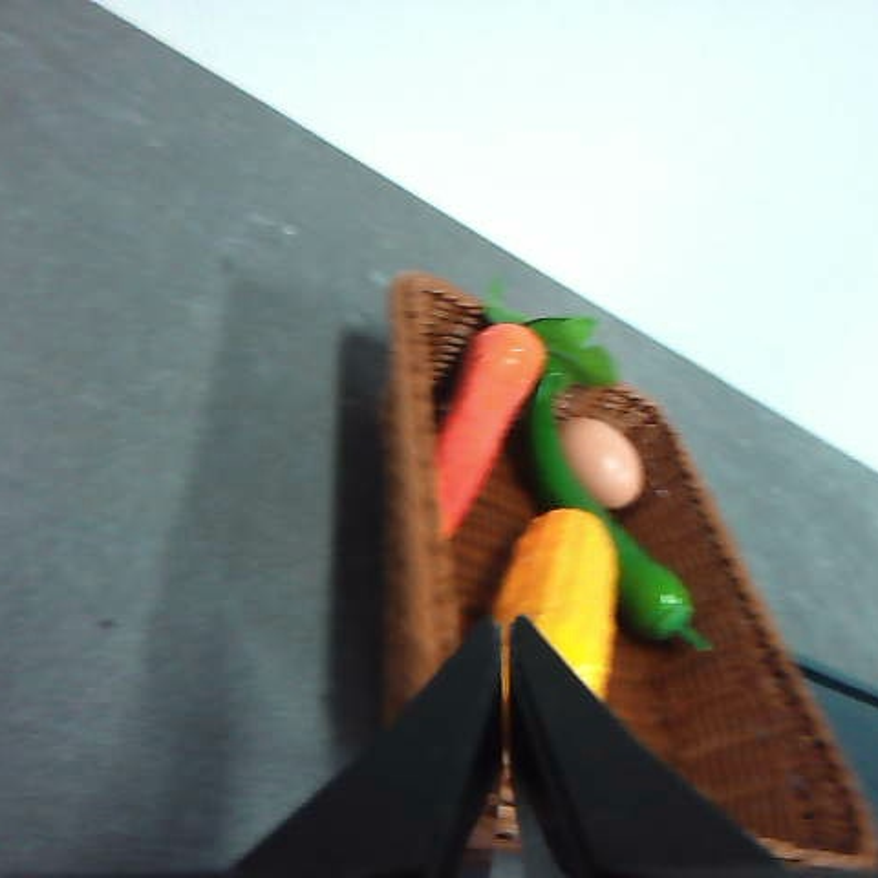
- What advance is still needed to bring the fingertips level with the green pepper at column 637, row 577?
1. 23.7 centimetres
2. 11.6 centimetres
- 1
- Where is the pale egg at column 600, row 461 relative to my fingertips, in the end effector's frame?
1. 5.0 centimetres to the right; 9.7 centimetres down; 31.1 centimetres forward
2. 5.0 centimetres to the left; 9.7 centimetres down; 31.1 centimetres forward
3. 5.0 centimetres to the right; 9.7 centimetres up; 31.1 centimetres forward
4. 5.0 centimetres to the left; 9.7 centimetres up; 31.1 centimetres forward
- 1
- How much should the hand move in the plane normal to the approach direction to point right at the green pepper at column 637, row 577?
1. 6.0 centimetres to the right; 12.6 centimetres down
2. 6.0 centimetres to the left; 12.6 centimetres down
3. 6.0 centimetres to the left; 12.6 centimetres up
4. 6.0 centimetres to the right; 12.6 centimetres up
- 1
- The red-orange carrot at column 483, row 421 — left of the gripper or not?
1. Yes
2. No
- 1
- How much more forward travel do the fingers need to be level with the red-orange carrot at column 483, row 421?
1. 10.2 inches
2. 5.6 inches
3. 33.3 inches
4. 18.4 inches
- 1
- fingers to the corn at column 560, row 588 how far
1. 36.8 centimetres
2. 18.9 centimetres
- 2
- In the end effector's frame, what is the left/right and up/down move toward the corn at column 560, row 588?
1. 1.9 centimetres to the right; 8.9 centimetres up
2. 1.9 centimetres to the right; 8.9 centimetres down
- 2
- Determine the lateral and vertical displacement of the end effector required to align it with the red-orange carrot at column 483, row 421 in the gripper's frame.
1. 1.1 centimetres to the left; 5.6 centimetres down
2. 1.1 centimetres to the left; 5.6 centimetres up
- 1
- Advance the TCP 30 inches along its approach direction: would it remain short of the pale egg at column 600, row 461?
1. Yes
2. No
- 2
